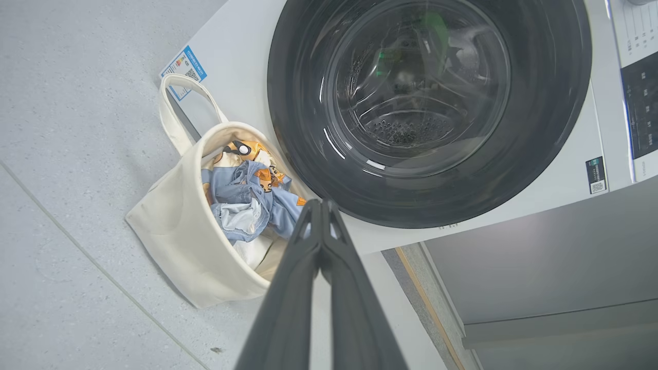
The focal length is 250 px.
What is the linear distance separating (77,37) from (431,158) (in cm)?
75.4

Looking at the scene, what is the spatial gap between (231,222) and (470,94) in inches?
17.53

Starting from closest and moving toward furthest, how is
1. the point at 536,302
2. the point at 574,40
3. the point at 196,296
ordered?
the point at 574,40 → the point at 196,296 → the point at 536,302

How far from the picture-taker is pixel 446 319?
1653 millimetres

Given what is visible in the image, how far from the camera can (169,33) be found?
68.7cm

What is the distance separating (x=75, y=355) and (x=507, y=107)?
0.748m

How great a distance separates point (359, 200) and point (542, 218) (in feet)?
4.913

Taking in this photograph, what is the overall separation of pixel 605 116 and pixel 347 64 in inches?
16.95

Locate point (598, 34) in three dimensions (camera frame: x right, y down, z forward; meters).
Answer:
(0.399, -0.214, 0.340)

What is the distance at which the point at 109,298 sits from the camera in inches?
14.97

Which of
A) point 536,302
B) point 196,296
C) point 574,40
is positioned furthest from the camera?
point 536,302

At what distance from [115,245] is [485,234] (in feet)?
5.941

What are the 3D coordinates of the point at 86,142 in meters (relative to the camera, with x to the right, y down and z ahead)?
(-0.435, -0.065, 0.430)

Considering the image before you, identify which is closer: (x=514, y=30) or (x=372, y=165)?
(x=514, y=30)

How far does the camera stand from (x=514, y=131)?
396mm

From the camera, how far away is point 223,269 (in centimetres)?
38.7

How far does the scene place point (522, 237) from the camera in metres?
1.514

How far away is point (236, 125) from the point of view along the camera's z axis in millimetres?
459

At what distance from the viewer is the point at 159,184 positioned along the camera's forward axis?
1.320 ft

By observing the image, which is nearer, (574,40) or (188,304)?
(574,40)

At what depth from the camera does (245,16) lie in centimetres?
45.2

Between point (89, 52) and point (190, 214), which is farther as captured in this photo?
point (89, 52)

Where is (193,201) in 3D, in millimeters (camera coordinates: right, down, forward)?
(-194, 33, 357)
